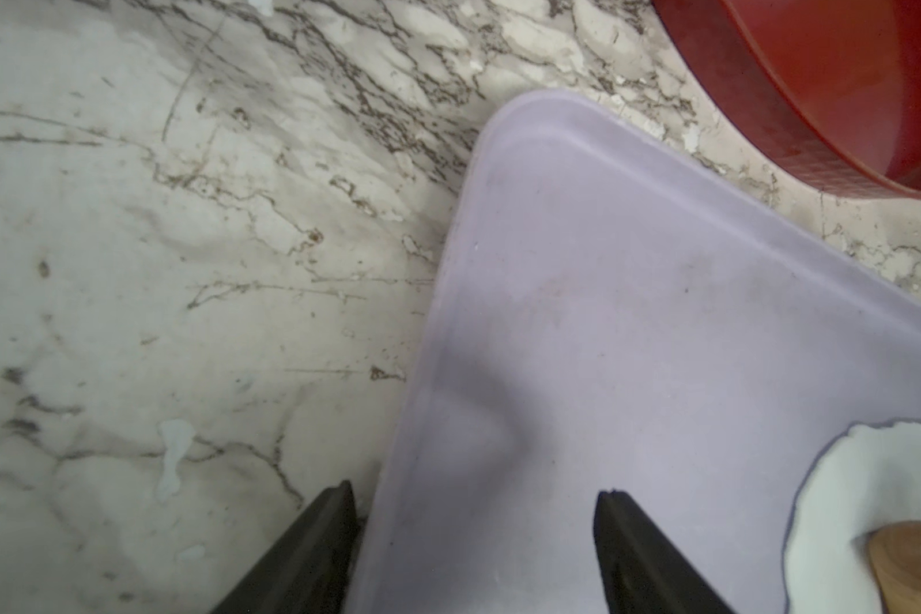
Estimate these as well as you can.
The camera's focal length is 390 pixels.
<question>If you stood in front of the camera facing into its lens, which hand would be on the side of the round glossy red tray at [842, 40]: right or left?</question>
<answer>left</answer>
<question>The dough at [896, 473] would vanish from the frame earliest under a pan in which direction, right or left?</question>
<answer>left</answer>
